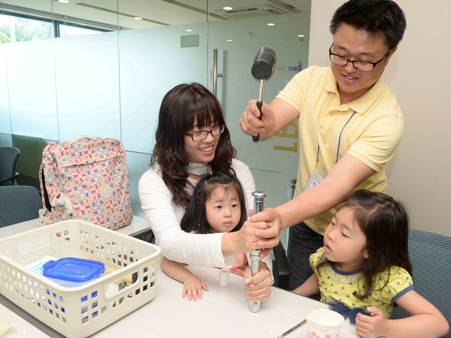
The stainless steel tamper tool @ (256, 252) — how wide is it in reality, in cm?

Approx. 3.0 cm

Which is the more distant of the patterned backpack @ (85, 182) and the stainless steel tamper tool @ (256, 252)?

The patterned backpack

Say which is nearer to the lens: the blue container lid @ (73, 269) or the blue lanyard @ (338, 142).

The blue container lid

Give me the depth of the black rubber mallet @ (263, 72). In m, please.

Approx. 1.269 m

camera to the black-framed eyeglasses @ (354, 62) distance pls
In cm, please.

Approx. 138.5 cm

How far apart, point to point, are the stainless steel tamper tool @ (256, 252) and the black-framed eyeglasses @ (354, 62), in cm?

Approx. 58.1 cm

